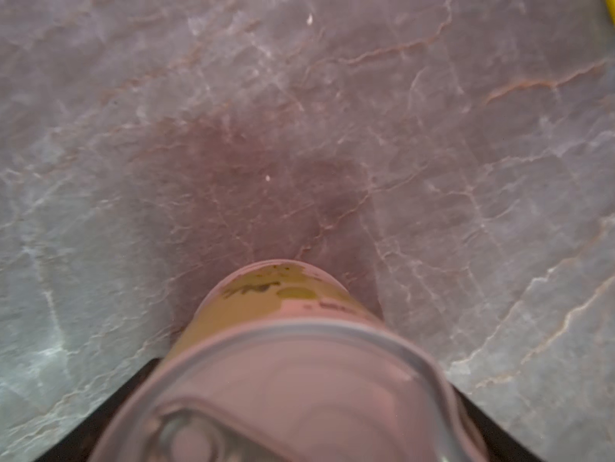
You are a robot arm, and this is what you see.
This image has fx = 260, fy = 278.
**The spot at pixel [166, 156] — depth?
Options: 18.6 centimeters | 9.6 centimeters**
9.6 centimeters

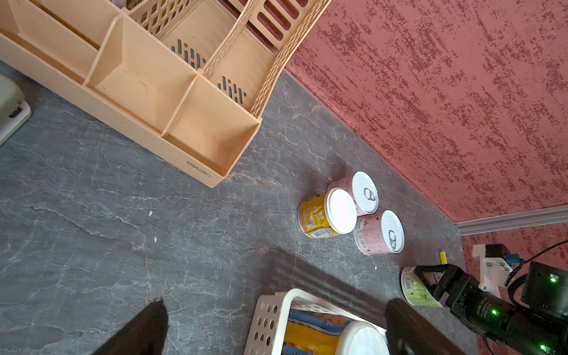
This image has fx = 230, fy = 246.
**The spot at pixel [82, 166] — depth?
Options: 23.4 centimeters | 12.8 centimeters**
23.4 centimeters

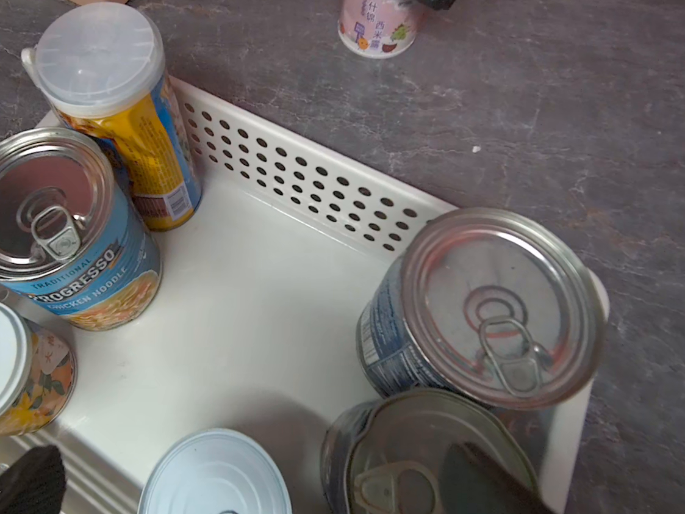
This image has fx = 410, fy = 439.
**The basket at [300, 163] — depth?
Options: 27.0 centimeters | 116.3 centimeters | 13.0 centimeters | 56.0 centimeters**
27.0 centimeters

